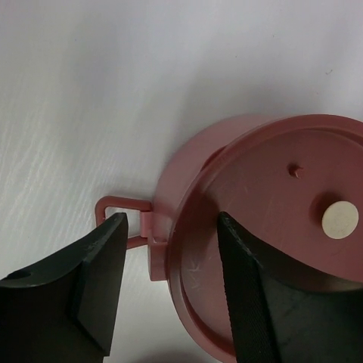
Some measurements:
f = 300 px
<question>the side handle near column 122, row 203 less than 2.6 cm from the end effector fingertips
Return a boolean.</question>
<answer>false</answer>
